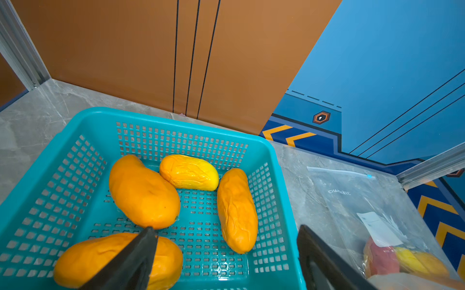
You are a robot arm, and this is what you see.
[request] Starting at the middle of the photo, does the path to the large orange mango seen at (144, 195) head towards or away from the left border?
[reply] towards
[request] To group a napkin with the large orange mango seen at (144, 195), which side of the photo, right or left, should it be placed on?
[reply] left
